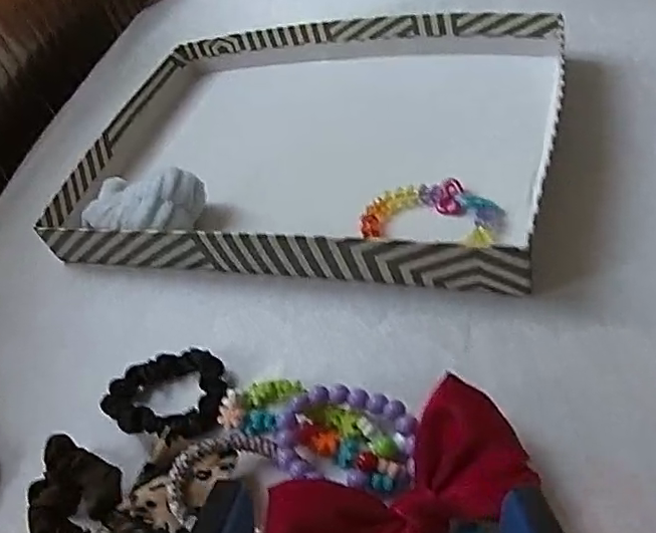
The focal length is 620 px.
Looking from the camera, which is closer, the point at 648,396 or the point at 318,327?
the point at 648,396

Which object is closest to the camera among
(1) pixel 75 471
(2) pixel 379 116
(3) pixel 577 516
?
(3) pixel 577 516

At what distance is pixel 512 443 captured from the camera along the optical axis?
222mm

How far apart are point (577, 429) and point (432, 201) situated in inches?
6.14

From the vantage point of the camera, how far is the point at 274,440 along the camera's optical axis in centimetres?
27.3

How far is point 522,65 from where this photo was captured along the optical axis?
40.9 cm

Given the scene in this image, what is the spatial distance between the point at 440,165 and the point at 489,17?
0.442 ft

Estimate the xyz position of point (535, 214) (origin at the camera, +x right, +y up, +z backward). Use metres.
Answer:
(0.101, 0.027, -0.290)

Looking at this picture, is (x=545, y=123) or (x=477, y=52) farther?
(x=477, y=52)

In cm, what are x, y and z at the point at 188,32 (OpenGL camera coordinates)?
(-14.4, 24.2, -59.1)

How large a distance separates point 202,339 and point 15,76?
1.678ft

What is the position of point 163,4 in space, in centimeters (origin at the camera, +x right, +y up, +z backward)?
(-19.1, 30.4, -64.9)

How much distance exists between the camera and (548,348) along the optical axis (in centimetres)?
26.6

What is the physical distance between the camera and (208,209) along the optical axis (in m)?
0.403

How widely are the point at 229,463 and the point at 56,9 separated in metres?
0.666

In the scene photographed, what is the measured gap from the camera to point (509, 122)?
37.2cm

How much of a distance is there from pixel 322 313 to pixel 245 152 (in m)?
0.167

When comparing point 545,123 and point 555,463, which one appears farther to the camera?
point 545,123

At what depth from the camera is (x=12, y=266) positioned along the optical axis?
0.443 m

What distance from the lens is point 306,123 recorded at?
43.2cm

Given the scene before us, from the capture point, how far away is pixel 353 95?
1.440 feet

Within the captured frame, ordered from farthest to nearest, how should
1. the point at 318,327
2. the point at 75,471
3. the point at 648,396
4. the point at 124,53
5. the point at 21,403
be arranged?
1. the point at 124,53
2. the point at 21,403
3. the point at 318,327
4. the point at 75,471
5. the point at 648,396

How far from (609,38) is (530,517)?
16.30 inches
